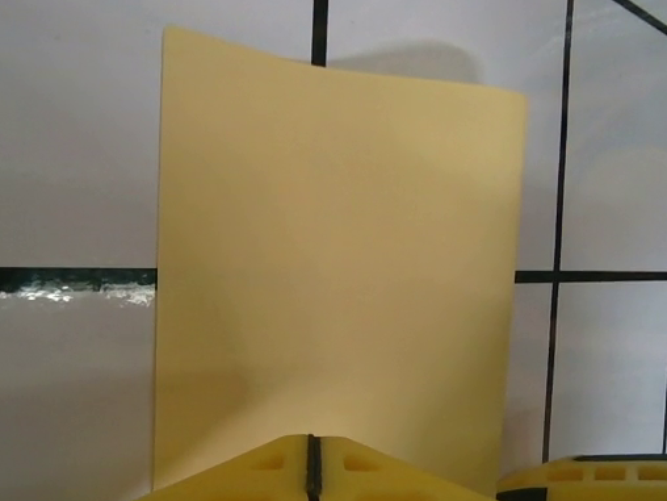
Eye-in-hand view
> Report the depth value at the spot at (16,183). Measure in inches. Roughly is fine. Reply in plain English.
In camera coordinates, the spot at (16,183) has a depth of 3 inches.
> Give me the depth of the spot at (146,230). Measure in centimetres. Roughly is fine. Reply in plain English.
The distance from the camera to the spot at (146,230) is 9 centimetres.
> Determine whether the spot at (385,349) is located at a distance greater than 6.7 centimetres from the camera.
yes
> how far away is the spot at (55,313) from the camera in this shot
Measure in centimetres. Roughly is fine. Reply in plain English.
Looking through the camera, the spot at (55,313) is about 8 centimetres away.
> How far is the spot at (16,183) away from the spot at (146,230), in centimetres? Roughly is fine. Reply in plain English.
The estimated distance from the spot at (146,230) to the spot at (16,183) is 2 centimetres.
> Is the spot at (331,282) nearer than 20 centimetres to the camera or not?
yes
